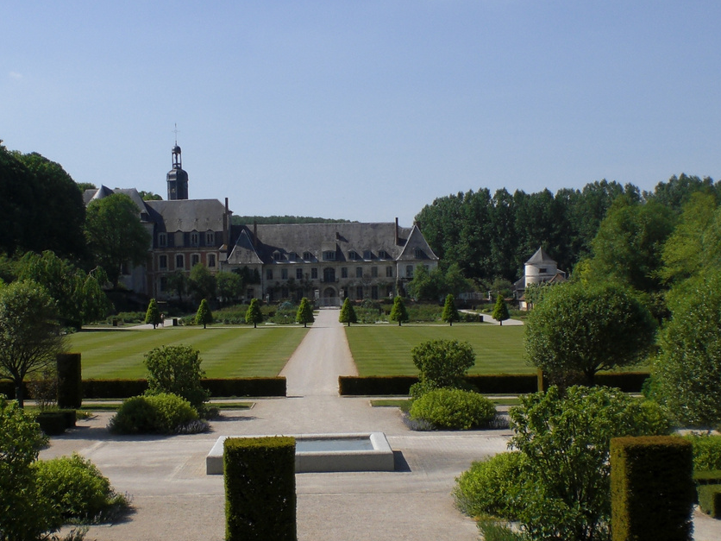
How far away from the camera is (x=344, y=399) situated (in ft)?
93.5

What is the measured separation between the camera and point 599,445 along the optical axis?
39.3 feet

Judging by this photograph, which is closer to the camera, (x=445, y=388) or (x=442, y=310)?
(x=445, y=388)

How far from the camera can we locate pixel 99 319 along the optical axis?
183 ft

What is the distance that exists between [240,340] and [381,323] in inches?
858

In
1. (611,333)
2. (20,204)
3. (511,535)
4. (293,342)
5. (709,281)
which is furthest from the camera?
(20,204)

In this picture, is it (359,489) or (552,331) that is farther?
(552,331)

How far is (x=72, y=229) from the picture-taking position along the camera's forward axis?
72050 mm

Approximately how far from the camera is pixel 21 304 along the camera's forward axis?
77.3 ft

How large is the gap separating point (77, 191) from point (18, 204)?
8459 mm

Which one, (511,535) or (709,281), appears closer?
(511,535)

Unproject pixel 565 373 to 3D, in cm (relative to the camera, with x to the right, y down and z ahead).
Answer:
(587, 297, 2408)

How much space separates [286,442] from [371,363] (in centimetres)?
2738

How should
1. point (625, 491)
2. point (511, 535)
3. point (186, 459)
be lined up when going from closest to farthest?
point (625, 491)
point (511, 535)
point (186, 459)

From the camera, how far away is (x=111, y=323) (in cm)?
7101

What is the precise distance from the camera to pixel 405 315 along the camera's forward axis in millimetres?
72236

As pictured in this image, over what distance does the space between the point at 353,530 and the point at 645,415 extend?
16.2 ft

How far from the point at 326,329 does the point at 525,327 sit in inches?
1561

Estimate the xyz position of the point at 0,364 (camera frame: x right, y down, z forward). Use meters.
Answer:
(-10.38, 2.71, 23.60)

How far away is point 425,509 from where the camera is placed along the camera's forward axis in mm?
14741

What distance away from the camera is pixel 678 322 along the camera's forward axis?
15634 mm

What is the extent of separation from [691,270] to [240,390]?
133 feet

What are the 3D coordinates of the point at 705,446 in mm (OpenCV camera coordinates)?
(7051, 3611, 17122)
